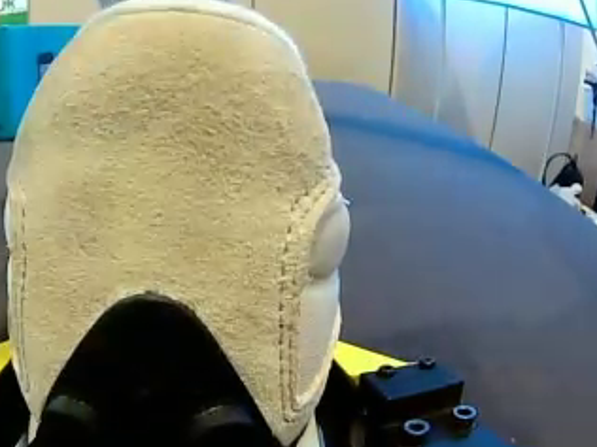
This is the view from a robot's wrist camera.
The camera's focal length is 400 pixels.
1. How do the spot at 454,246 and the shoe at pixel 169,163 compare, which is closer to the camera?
The shoe at pixel 169,163.
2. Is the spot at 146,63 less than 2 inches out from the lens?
No.
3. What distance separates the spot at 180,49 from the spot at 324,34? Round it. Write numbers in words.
Eighty-eight inches.
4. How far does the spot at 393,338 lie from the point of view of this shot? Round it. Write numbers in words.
Seven inches.
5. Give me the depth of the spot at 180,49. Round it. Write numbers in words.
Three inches.
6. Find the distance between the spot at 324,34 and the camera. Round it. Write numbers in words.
Eighty-one inches.
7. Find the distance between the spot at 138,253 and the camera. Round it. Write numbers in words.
Three inches.
